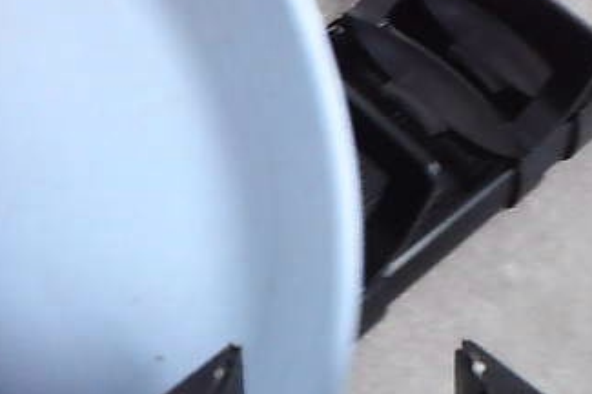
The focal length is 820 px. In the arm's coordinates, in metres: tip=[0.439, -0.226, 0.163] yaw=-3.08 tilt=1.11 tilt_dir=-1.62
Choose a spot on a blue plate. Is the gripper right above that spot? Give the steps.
Blue plate: pixel (26, 132)
Going straight down, the gripper lands at: (343, 387)
Gap right in the image ≈ -0.070 m
Gap up in the image ≈ 0.072 m
Image right, in the arm's axes = (cos(yaw), sin(yaw)) = (cos(-3.08), sin(-3.08)) = (-0.998, -0.062)
Image up, in the arm's axes = (-sin(yaw), cos(yaw)) = (0.062, -0.998)
Move = gap right · image right + gap up · image up = -0.070 · (-0.998, -0.062) + 0.072 · (0.062, -0.998) = (0.074, -0.068) m
Target = tip + move = (0.439, -0.226) + (0.074, -0.068) = (0.513, -0.294) m
Distance to move = √(0.074² + (-0.068)²) = 0.100 m
Lined up (within 0.02 m)? 0.100 ≥ 0.02, so no
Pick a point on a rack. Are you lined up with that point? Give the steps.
Rack: pixel (518, 59)
Going straight down, the gripper lands at: (343, 387)
Gap right in the image ≈ 0.098 m
Gap up in the image ≈ 0.226 m
Image right, in the arm's axes = (cos(yaw), sin(yaw)) = (cos(-3.08), sin(-3.08)) = (-0.998, -0.062)
Image up, in the arm's axes = (-sin(yaw), cos(yaw)) = (0.062, -0.998)
Move = gap right · image right + gap up · image up = 0.098 · (-0.998, -0.062) + 0.226 · (0.062, -0.998) = (-0.084, -0.232) m
Target = tip + move = (0.439, -0.226) + (-0.084, -0.232) = (0.355, -0.458) m
Distance to move = √((-0.084)² + (-0.232)²) = 0.247 m
Lined up (within 0.02 m)? 0.247 ≥ 0.02, so no
